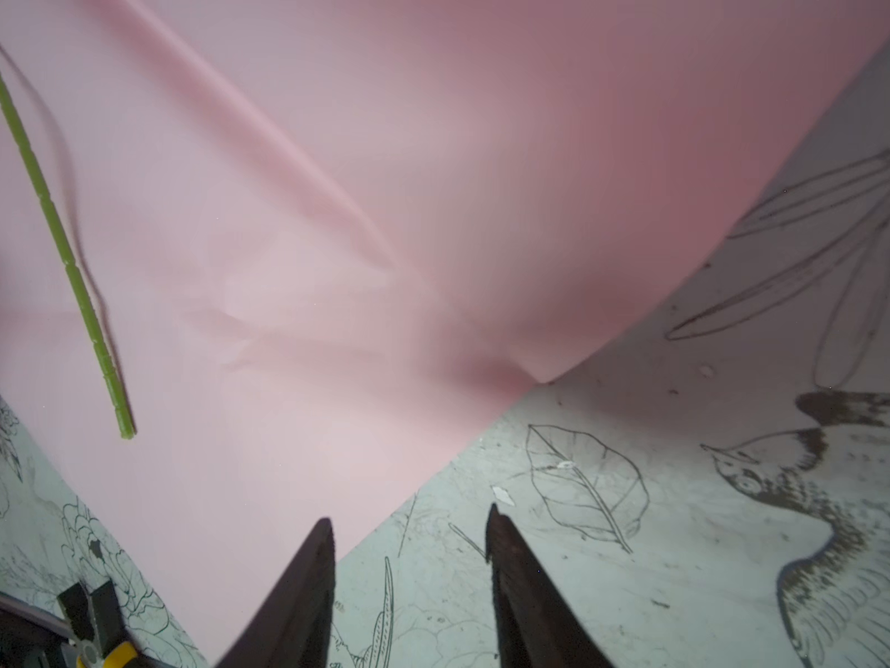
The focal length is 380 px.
How far are the gripper fingertips from the paper at (x=378, y=205) in meters? Round it. 0.10
find the forward offset of the leaf at (x=593, y=495) from the fingertips along the gripper's pointing direction
(in meters) Round it. 0.03
teleop check: sideways distance from claw to the leaf at (x=593, y=495) in meters? Round it. Use signs: + is right. 0.06
